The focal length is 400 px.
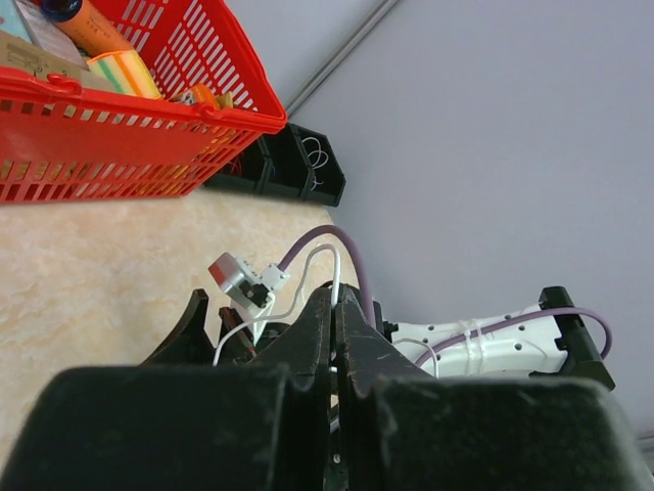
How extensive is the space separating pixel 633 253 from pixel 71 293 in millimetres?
859

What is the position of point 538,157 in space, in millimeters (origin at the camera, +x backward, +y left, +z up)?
(-747, -388, 168)

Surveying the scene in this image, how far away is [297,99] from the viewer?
3.516ft

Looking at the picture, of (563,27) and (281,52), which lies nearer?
(563,27)

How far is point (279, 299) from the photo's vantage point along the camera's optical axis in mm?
722

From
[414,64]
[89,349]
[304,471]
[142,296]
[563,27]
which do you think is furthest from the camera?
[414,64]

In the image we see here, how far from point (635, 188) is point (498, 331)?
44.0cm

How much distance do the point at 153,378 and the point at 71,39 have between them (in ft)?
2.299

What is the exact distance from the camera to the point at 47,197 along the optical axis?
0.499 meters

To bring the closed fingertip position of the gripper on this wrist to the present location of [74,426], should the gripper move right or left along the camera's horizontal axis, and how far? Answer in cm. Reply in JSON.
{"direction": "left", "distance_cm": 2.1}

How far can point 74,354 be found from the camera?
0.459 m

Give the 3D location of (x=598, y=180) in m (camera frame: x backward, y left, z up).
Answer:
(-0.691, -0.466, 0.115)

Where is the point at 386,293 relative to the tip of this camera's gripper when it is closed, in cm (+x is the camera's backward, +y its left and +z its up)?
(-84.0, -13.4, -9.7)

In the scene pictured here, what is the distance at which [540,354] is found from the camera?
1.367ft

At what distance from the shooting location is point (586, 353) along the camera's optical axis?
400 mm

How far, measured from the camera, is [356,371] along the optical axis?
7.6 centimetres

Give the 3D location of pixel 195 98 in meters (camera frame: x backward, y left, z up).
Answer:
(-0.609, 0.209, 0.226)

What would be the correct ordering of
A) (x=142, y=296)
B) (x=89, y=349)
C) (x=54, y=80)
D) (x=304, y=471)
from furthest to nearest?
(x=142, y=296)
(x=89, y=349)
(x=54, y=80)
(x=304, y=471)

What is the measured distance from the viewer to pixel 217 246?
0.689 meters

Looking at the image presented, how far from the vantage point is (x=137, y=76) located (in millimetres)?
564

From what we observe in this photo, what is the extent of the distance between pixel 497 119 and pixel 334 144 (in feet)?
1.336

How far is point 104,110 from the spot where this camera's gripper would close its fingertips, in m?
0.348

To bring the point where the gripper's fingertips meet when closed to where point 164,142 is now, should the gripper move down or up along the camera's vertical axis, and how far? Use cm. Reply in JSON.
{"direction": "up", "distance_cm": 14.8}

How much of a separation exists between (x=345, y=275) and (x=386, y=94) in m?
0.432

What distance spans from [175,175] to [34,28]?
24.0 centimetres

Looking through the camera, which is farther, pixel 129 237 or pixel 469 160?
pixel 469 160

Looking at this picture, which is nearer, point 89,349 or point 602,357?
point 89,349
